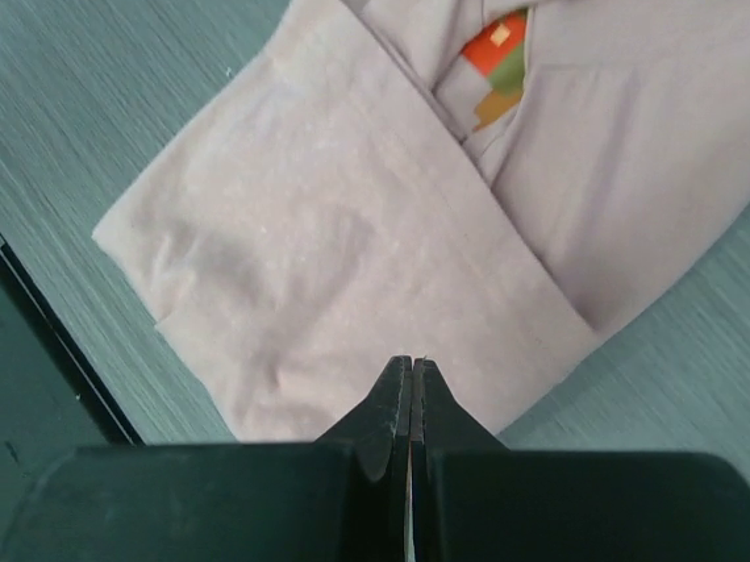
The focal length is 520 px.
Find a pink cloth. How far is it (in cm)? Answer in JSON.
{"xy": [320, 230], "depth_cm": 24.0}
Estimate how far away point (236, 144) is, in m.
0.244
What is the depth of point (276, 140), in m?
0.241
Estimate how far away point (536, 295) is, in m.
0.213
